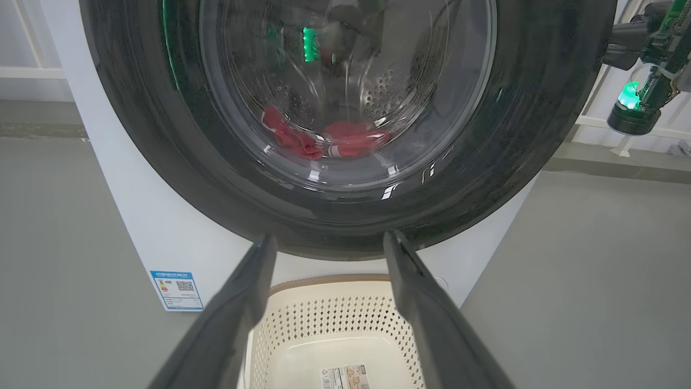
Relative to the camera, the washer seen at (146, 219) sits at a depth of 13.7 inches.
The distance between the lens and the spot at pixel (328, 37) is 12.4 inches.
The Euclidean distance from the spot at pixel (561, 56) to the washer seen at (146, 219) measures 19.4 inches.
The distance between the camera and the spot at pixel (358, 253) comes out to 14.4 inches.
Of the spot at pixel (307, 15) and the spot at pixel (396, 166), the more remote from the camera is the spot at pixel (396, 166).
In the real scene, the spot at pixel (358, 253) and the spot at pixel (307, 15) are separated by 11.3 inches, point to point.
The distance from the camera to the spot at pixel (561, 56) is 9.9 inches.
The spot at pixel (466, 149) lies at roughly 12.9 inches from the camera.
